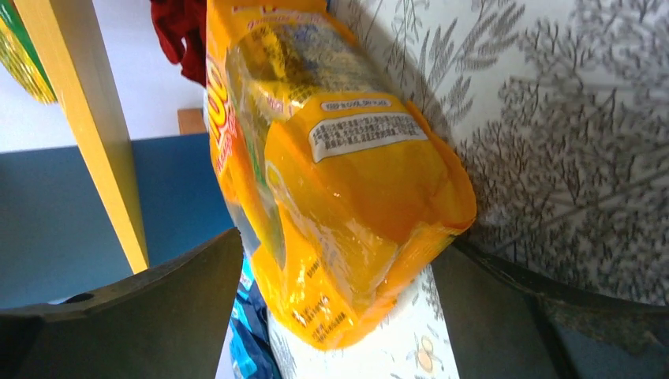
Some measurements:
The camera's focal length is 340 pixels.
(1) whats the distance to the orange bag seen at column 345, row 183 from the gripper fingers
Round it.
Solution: 4 cm
